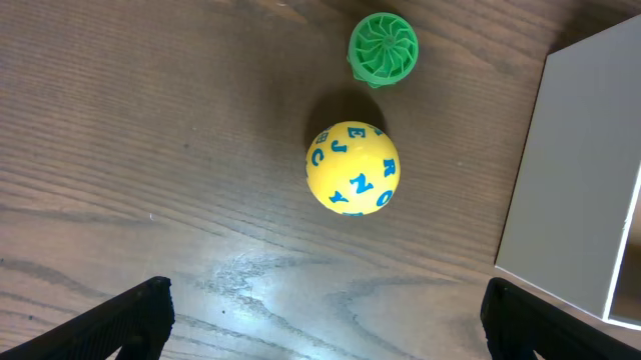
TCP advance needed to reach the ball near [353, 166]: 11 cm.
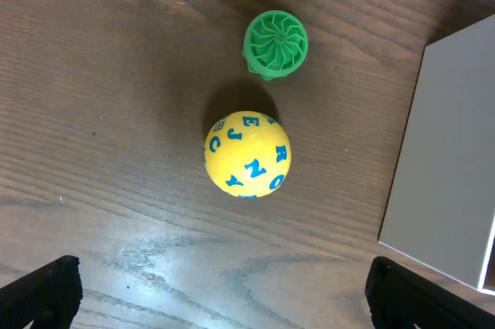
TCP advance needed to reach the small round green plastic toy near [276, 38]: 19 cm.
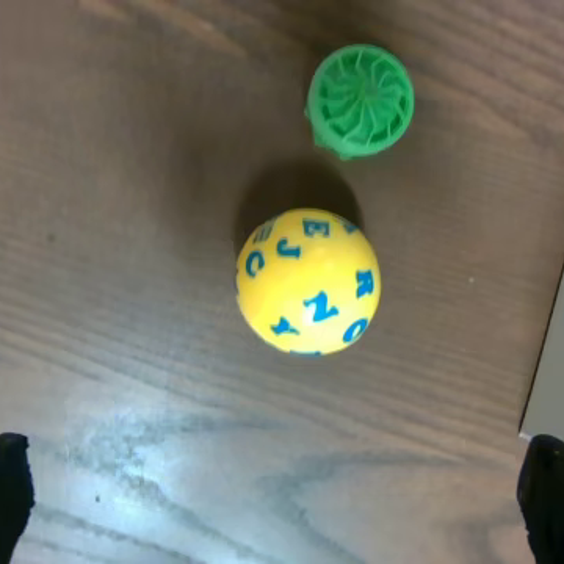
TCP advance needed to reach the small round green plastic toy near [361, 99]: 19 cm.
